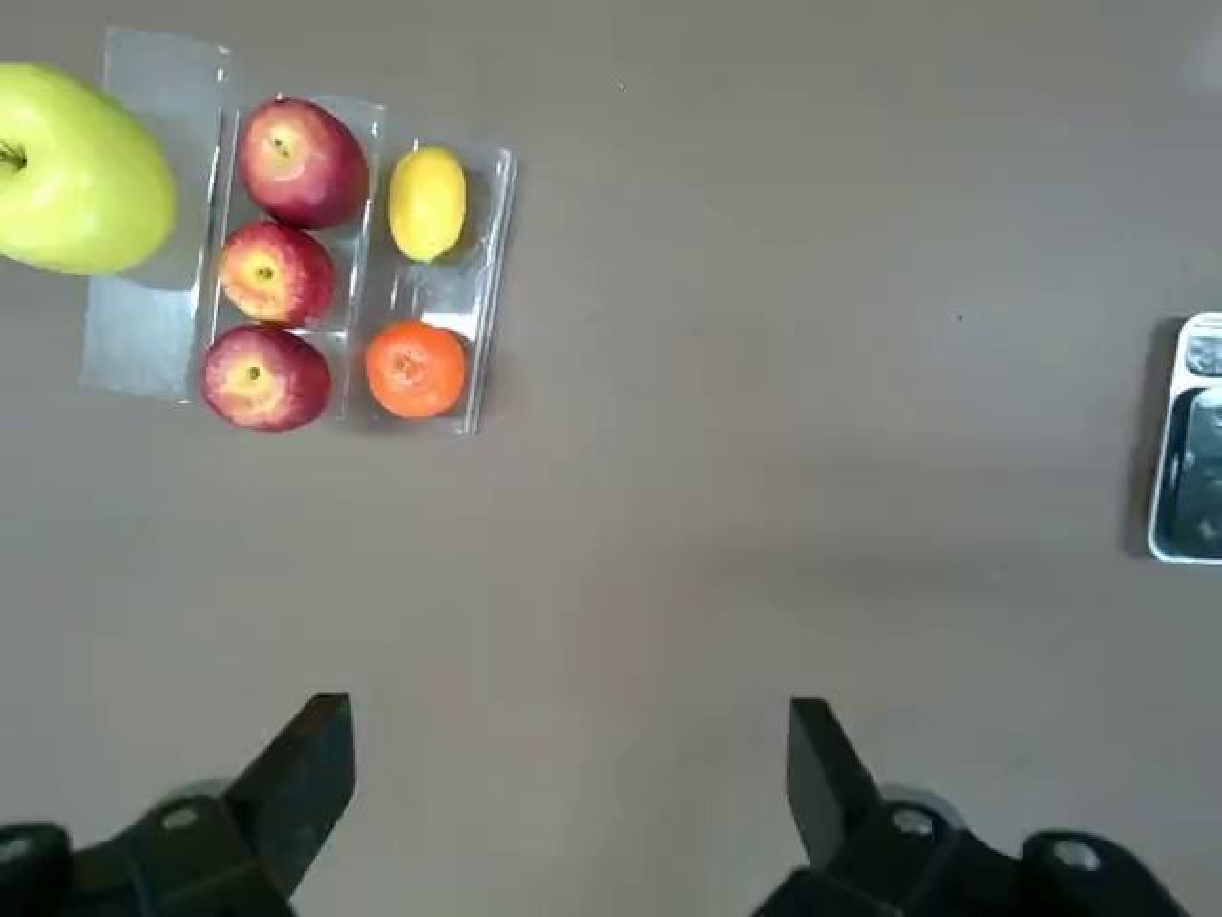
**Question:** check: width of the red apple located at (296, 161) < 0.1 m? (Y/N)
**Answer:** Y.

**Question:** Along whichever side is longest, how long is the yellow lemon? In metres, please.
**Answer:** 0.081 m.

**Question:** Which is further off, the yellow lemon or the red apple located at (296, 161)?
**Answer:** The yellow lemon.

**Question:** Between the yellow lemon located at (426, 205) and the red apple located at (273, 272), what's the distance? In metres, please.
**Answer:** 0.122 m.

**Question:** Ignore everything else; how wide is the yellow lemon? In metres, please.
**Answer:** 0.056 m.

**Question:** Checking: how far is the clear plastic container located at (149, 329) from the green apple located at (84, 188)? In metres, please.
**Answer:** 0.117 m.

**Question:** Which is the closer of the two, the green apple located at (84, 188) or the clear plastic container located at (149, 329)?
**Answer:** The green apple.

